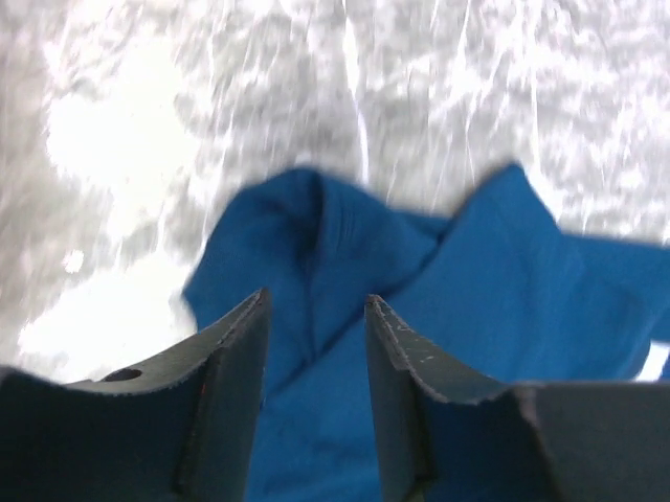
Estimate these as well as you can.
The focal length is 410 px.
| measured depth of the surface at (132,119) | 18.2 cm |
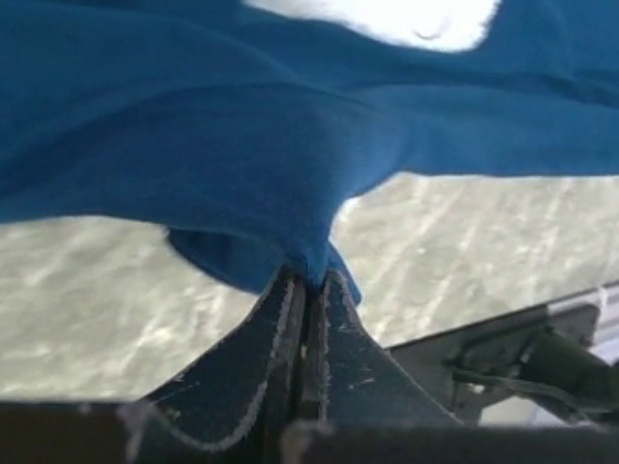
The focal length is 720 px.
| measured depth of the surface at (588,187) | 60.9 cm |
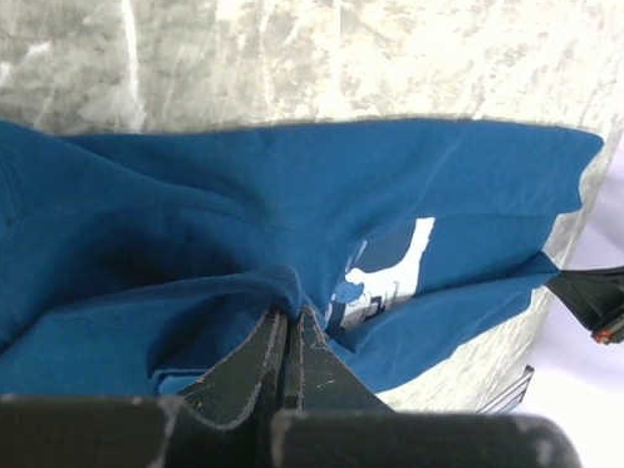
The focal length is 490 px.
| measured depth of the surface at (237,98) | 23.2 cm |
